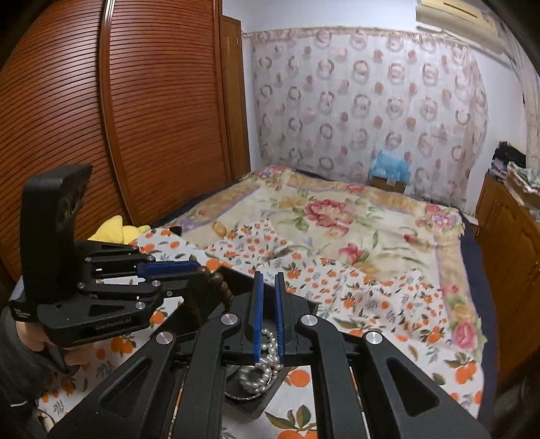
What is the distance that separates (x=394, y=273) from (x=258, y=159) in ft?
6.616

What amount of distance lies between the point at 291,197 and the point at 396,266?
69.6 cm

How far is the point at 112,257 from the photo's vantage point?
0.151 m

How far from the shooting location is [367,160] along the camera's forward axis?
5.569 ft

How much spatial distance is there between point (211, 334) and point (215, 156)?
1.256 meters

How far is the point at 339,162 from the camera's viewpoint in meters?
1.844

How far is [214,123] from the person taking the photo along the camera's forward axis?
1.096 metres

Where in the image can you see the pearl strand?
[267, 358]

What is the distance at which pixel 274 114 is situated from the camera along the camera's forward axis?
1916 millimetres

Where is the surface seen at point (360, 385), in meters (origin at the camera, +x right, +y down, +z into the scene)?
(0.034, 0.058, 0.055)

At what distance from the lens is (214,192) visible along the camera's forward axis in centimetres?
113.0

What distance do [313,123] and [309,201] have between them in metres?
1.091

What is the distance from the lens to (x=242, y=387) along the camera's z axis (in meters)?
0.167

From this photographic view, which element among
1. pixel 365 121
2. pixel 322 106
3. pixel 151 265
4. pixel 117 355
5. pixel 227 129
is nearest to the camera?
pixel 151 265

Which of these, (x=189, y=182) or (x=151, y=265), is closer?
(x=151, y=265)

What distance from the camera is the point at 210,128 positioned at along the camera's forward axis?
42.65 inches

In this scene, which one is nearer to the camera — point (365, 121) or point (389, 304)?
point (389, 304)

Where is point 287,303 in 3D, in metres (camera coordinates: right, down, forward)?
(0.008, 0.035, 0.091)
